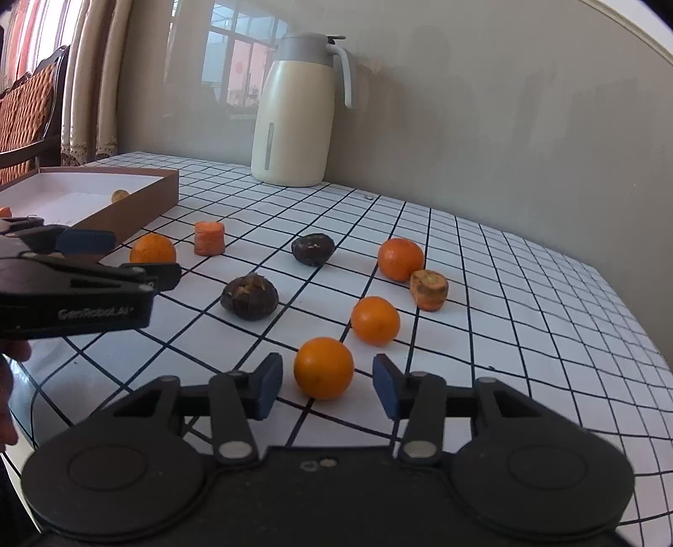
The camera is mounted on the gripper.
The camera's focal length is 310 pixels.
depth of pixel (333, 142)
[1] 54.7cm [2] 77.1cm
1
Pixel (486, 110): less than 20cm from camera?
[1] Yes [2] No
2
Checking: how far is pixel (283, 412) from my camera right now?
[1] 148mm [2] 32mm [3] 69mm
1
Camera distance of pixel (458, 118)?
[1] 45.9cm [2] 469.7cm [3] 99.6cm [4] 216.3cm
1
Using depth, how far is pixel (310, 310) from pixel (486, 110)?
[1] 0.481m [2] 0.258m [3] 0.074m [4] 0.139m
1
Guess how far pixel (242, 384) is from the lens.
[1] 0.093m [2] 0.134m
1
